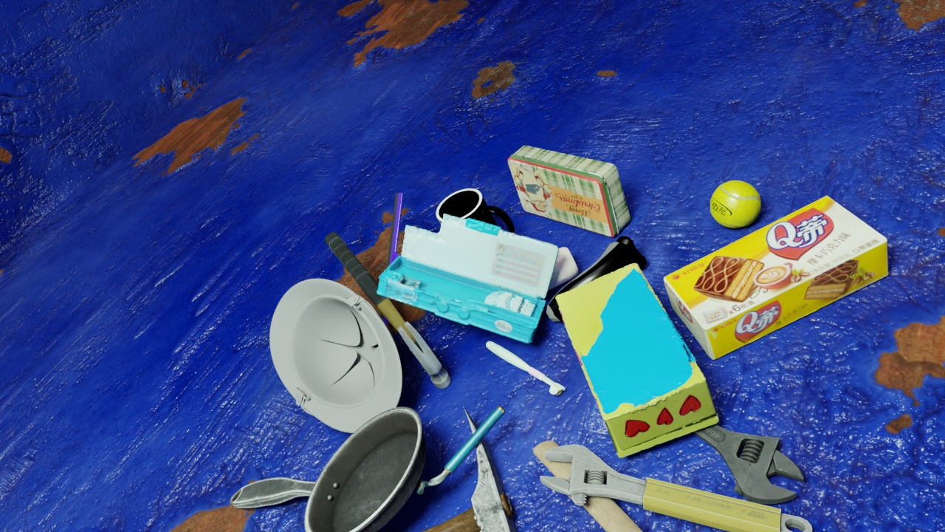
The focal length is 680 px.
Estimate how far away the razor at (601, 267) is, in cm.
95.2
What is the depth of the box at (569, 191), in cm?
107.6
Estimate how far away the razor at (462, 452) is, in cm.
80.8
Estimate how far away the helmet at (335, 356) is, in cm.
100.4
